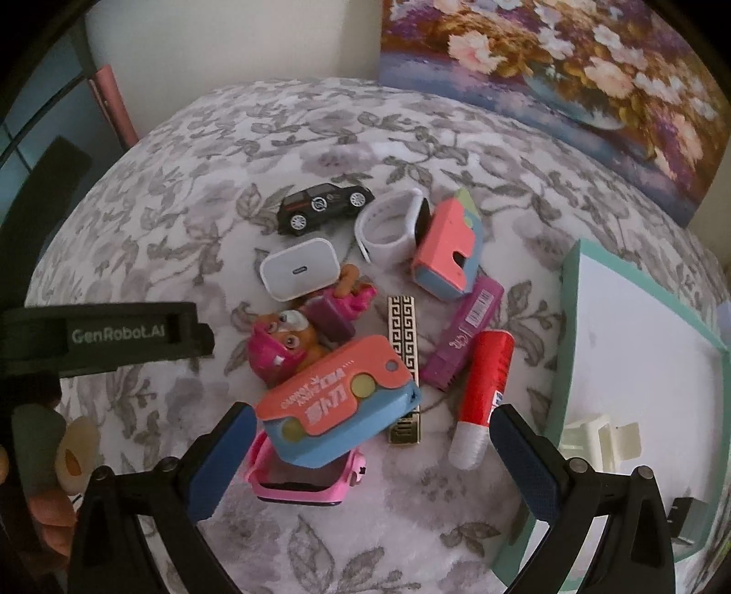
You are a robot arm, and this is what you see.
**Question:** Determine the distance from the white blanket located at (192,192) to the white charger located at (299,268).
**Answer:** approx. 215 millimetres

**Question:** Determine the distance from the spot at pixel (326,170) to the purple tube located at (462,336).
**Answer:** approx. 195 millimetres

**Question:** Determine the distance from the tray located at (569,293) to the black toy car located at (323,207).
**Answer:** approx. 175 millimetres

**Question:** Determine the distance from the red glue stick located at (481,396) to the spot at pixel (181,289).
**Answer:** approx. 222 millimetres

**Question:** Determine the distance from the spot at pixel (574,143) to the spot at pixel (356,486).
**Answer:** approx. 488 millimetres

**Question:** Determine the distance from the spot at pixel (168,415) to the spot at pixel (352,119).
**Answer:** approx. 360 millimetres

